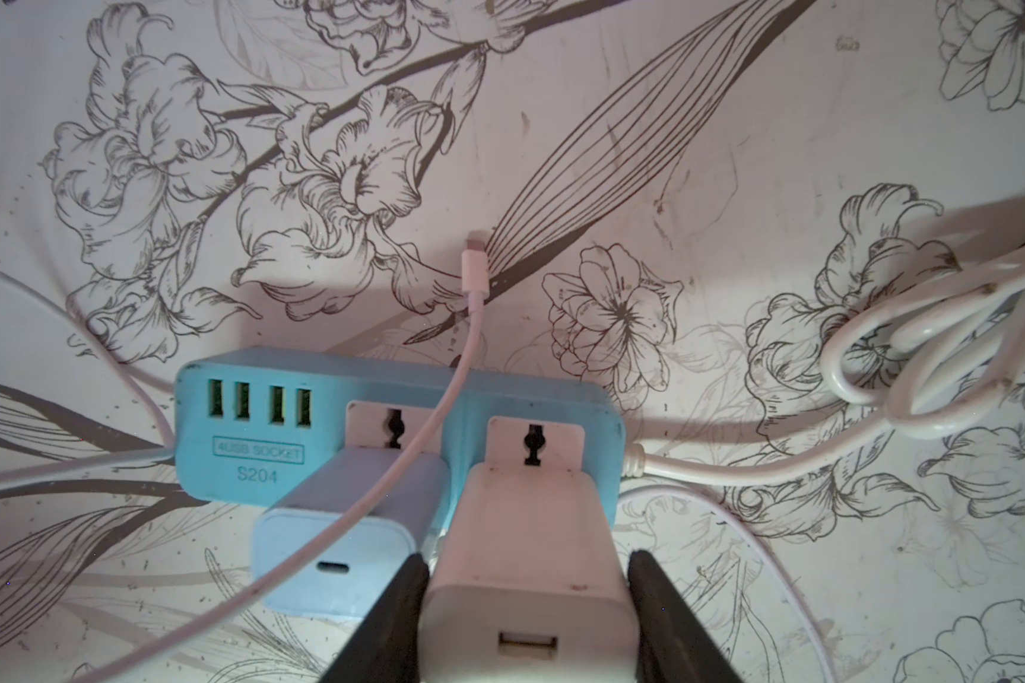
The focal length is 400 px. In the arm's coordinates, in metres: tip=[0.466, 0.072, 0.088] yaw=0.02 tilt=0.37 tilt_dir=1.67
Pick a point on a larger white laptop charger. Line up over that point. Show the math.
Larger white laptop charger: pixel (527, 619)
Spot straight below the gripper: (530, 578)
Error right in the picture ≈ 0.000 m
Error up in the picture ≈ 0.004 m
Picture right, in the arm's axes = (cos(yaw), sin(yaw)) = (cos(0.02), sin(0.02)) = (1.000, 0.020)
Picture up, in the arm's axes = (-sin(yaw), cos(yaw)) = (-0.020, 1.000)
Move = error right * picture right + error up * picture up = 0.000 * (1.000, 0.020) + 0.004 * (-0.020, 1.000) = (0.000, 0.004) m
Goal = tip + move = (0.466, 0.072) + (0.000, 0.004) = (0.466, 0.076) m
Distance to move = sqrt(0.000^2 + 0.004^2) = 0.004 m
Lined up before moving (within 0.02 m)? 0.004 < 0.02, so yes
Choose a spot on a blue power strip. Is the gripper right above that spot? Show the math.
Blue power strip: pixel (262, 402)
Spot straight below the gripper: (530, 578)
Error right in the picture ≈ -0.095 m
Error up in the picture ≈ 0.029 m
Picture right, in the arm's axes = (cos(yaw), sin(yaw)) = (cos(0.02), sin(0.02)) = (1.000, 0.020)
Picture up, in the arm's axes = (-sin(yaw), cos(yaw)) = (-0.020, 1.000)
Move = error right * picture right + error up * picture up = -0.095 * (1.000, 0.020) + 0.029 * (-0.020, 1.000) = (-0.096, 0.027) m
Goal = tip + move = (0.466, 0.072) + (-0.096, 0.027) = (0.370, 0.099) m
Distance to move = sqrt((-0.096)^2 + 0.027^2) = 0.100 m
Lined up (within 0.02 m)? 0.100 >= 0.02, so no
